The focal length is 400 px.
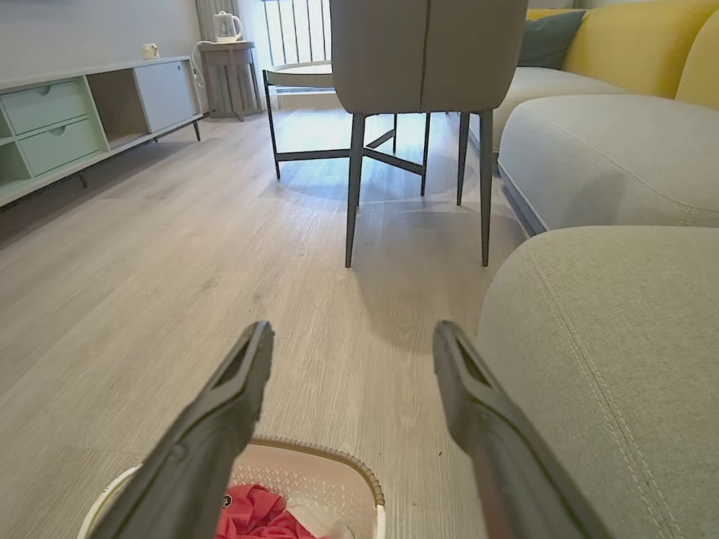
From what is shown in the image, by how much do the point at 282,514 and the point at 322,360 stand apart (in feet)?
1.168

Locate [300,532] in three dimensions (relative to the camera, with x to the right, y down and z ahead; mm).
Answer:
(-74, 327, 492)

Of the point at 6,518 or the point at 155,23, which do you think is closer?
the point at 6,518

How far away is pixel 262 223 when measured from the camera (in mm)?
1473

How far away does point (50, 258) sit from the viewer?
130.9cm

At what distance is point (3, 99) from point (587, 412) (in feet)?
6.233

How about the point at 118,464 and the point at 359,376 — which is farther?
the point at 359,376

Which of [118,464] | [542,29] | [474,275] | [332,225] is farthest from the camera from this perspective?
[542,29]

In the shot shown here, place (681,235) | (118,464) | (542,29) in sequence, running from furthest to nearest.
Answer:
(542,29), (118,464), (681,235)

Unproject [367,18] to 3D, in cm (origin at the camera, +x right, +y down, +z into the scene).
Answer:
(1.8, -53.1, 82.8)

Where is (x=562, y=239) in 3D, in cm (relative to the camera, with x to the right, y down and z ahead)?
(25.3, -3.8, 50.2)

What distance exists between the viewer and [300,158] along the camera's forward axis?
181.0 centimetres

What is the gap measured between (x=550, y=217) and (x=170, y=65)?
2.299 metres

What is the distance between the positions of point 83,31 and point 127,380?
85.70 inches

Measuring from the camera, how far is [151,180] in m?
1.983

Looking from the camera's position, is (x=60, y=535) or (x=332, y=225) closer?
(x=60, y=535)

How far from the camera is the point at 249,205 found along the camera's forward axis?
5.385ft

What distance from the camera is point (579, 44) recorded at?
2210 mm

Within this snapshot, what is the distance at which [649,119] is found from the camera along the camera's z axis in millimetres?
975

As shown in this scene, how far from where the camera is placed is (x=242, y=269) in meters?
1.181

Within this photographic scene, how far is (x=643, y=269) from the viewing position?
0.409 m

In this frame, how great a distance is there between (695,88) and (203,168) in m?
2.208

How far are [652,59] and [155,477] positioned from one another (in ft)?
7.394
